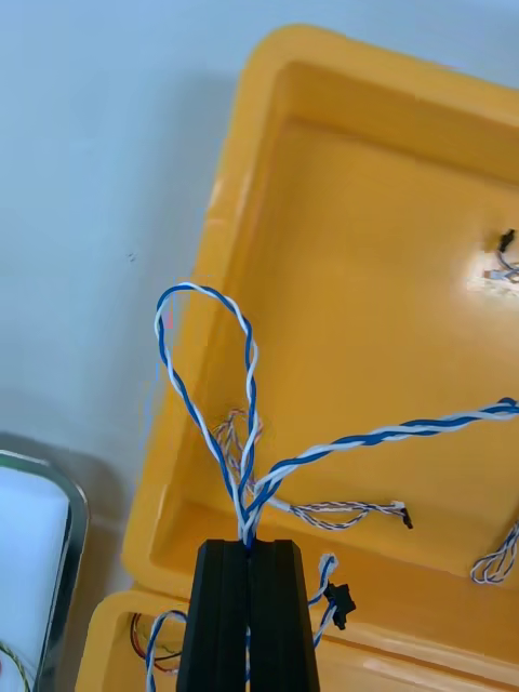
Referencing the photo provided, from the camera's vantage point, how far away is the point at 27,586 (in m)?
0.327

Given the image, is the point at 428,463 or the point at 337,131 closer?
the point at 337,131

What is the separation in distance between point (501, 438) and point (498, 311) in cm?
8.9

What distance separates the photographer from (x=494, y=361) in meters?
0.283

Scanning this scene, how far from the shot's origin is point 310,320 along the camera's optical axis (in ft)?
0.925

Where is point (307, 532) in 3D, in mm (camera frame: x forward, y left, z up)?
(313, -42, -138)

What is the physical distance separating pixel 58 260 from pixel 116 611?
8.79 inches

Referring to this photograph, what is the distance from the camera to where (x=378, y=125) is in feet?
0.795

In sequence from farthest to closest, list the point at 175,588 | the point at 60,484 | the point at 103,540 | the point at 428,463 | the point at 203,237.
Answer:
1. the point at 103,540
2. the point at 428,463
3. the point at 60,484
4. the point at 175,588
5. the point at 203,237

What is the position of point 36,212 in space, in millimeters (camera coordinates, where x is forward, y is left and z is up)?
(275, 139, 87)

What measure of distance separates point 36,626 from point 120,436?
0.583ft

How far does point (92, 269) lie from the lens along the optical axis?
0.925 ft

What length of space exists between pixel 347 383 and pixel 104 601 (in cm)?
20.3

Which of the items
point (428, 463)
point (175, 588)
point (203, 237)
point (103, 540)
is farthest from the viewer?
point (103, 540)

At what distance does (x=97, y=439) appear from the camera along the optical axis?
306mm

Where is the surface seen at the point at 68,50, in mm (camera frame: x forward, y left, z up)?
(256, 110, 179)

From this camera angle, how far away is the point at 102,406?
0.988ft

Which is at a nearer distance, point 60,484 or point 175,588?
point 175,588

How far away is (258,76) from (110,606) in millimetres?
303

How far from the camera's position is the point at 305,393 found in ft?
0.957

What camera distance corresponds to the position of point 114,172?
0.269 m

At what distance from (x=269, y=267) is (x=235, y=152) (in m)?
0.085

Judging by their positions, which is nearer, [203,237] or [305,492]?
[203,237]
